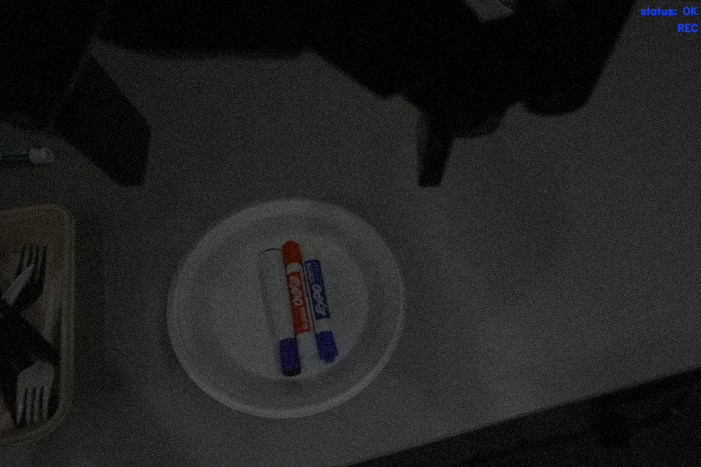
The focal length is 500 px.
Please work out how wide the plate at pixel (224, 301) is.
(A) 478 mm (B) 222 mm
B
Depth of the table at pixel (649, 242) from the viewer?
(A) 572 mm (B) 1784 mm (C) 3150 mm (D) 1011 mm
A
